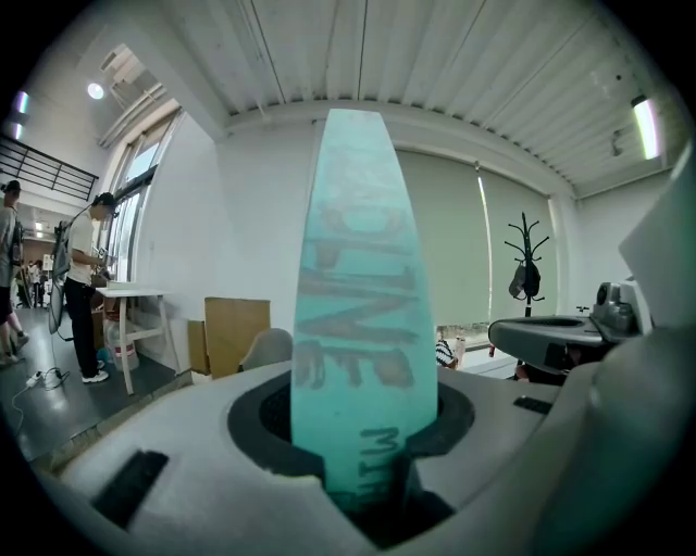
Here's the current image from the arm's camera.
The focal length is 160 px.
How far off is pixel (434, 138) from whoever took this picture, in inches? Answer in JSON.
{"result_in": 52.6}
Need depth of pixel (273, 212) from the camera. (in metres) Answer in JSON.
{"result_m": 1.259}
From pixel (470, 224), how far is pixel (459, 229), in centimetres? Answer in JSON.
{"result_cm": 17.8}
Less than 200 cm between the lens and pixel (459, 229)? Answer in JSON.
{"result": true}
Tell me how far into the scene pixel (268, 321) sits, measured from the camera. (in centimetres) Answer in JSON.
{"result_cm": 122.5}
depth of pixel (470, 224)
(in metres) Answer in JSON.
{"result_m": 1.495}
